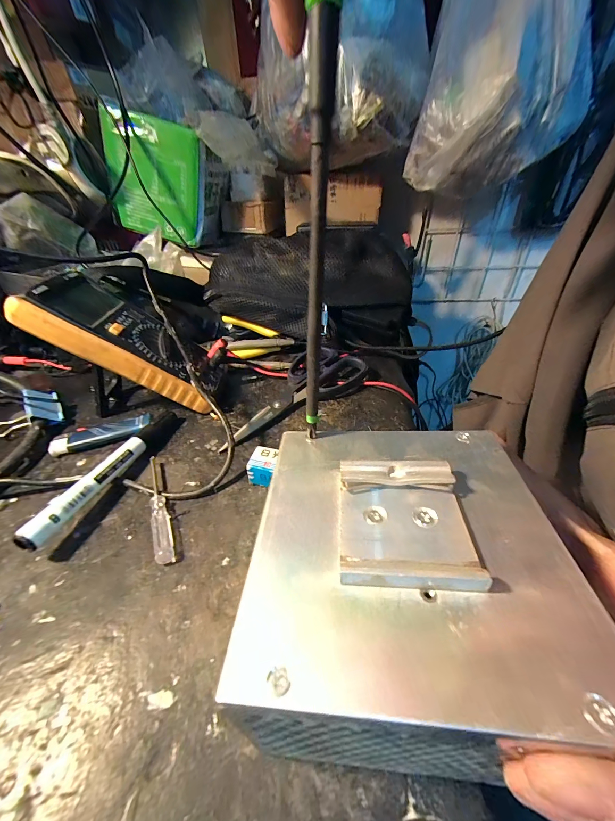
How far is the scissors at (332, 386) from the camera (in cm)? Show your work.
Edges: (234, 434), (367, 373)
Physical size across the view: about 15.0 cm
Size in pixels = sqrt((367 - 234)^2 + (434 - 373)^2) = 146 px
Focal length: about 300 px
Distance = focal length * physical size / size in pixels = 300 * 15.0 / 146 = 30.8 cm
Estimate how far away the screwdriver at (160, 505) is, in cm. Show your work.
Edges: (152, 457), (166, 565)
Physical size across the view: about 7.6 cm
Size in pixels = sqrt((166 - 152)^2 + (565 - 457)^2) = 109 px
Distance = focal length * physical size / size in pixels = 300 * 7.6 / 109 = 20.9 cm
